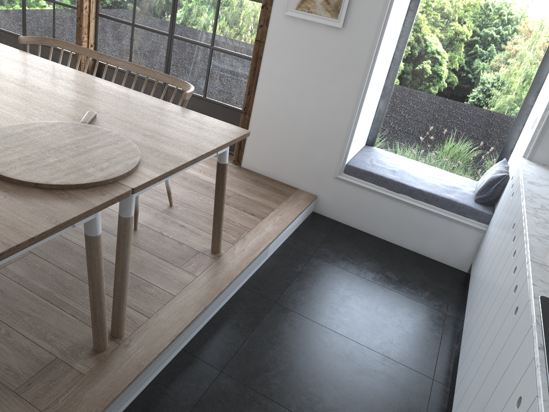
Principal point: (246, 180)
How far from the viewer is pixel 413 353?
8.16 ft

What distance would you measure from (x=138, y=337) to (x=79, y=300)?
0.36 m

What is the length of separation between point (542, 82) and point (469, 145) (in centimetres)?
63

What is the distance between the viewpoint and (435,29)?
3.48m

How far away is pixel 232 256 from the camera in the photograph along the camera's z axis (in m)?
2.73

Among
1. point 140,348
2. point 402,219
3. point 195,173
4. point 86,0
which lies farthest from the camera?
point 86,0

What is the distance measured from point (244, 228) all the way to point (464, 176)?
1865 mm

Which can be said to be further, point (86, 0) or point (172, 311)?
point (86, 0)

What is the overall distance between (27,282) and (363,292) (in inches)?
73.9

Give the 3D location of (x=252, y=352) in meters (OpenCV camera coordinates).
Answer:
(0.03, 0.83, 2.29)

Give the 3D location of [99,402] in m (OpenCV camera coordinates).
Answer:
(-0.54, 0.82, 1.75)

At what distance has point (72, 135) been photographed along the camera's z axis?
6.42ft

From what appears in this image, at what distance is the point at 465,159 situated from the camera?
3.66 metres

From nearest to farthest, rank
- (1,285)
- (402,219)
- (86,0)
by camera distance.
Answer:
(1,285)
(402,219)
(86,0)

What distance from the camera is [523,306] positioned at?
1.59m

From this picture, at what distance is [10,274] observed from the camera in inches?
89.2

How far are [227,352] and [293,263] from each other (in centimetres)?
92

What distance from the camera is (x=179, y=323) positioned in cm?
218

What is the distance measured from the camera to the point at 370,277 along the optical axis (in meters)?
3.05

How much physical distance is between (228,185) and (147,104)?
1.17 metres

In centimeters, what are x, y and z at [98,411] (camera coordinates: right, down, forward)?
(-54, 84, 171)

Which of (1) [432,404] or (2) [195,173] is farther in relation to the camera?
(2) [195,173]

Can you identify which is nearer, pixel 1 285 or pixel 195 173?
pixel 1 285
